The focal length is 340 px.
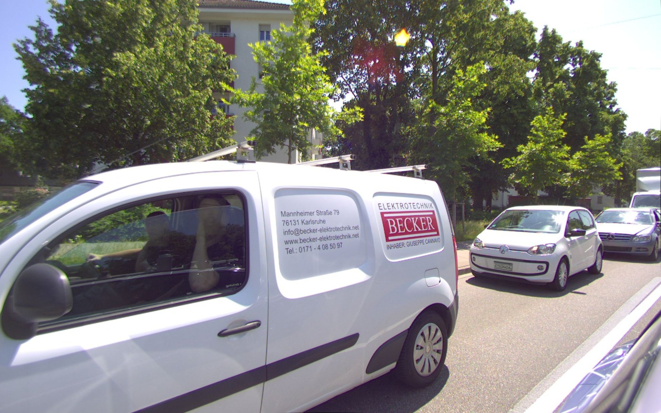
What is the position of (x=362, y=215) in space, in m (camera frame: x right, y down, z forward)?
(0.27, 0.09, 2.53)

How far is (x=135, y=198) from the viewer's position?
1.63 meters

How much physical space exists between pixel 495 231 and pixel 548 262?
1179mm

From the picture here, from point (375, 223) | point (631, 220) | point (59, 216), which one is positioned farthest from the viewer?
point (631, 220)

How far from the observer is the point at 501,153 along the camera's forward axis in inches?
999

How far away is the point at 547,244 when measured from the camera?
606cm

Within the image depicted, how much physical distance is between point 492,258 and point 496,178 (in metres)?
21.2

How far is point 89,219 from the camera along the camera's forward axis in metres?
1.48

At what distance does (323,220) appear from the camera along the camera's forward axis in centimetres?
226

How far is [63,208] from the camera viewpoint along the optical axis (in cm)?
141

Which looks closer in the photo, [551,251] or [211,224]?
[211,224]

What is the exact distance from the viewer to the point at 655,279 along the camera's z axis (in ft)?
22.3

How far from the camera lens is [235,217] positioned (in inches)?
80.7

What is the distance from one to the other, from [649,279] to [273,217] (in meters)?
8.35

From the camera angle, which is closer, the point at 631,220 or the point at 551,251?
the point at 551,251

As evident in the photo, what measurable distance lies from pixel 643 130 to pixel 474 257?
61.9 meters

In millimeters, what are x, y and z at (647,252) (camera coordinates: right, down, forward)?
(8644, 1282, 9186)

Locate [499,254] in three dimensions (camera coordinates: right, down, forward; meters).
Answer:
(3.22, 0.92, 6.34)

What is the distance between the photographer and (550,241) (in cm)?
594

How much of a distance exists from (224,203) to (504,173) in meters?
25.8

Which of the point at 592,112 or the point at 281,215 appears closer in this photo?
the point at 281,215

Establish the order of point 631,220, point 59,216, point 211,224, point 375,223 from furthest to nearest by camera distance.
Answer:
point 631,220 → point 375,223 → point 211,224 → point 59,216

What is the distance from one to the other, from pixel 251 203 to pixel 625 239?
1158 cm
